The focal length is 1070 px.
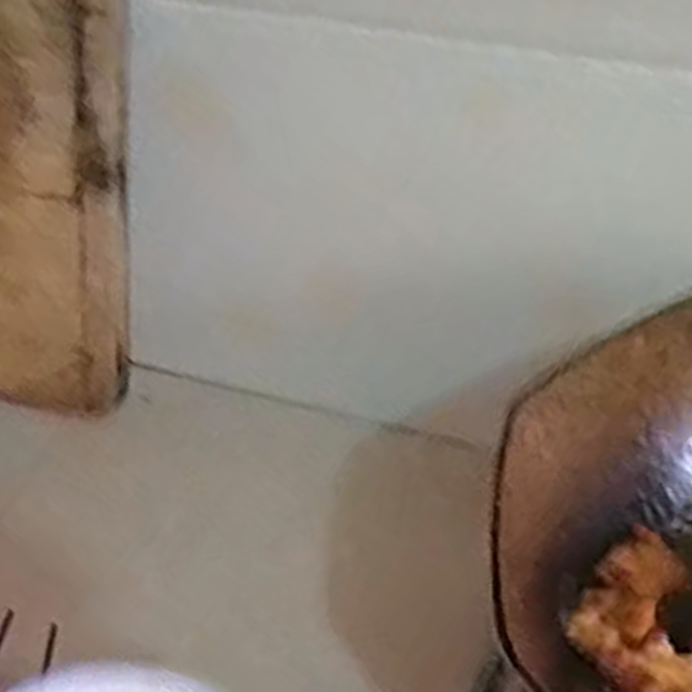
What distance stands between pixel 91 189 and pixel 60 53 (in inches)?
3.14

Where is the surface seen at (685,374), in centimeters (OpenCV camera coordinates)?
(16.7, 1.7, 56.8)

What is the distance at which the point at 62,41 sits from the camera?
0.633 m

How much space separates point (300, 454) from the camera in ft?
2.581

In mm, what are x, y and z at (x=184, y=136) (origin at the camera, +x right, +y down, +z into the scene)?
(-114, -143, 766)

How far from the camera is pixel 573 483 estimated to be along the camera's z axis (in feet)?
1.788

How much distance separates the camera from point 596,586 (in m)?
0.511

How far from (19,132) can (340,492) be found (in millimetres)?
328

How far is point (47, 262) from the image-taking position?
696 mm

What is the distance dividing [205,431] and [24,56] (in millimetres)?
290

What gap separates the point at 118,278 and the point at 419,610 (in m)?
0.305

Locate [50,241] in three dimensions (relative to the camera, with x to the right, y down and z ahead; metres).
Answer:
(-0.190, -0.067, 0.686)

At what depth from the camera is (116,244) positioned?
0.692 m

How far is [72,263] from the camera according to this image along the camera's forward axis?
693 mm

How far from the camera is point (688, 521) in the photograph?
0.569 meters

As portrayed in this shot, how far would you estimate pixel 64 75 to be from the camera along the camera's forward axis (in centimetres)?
64.0
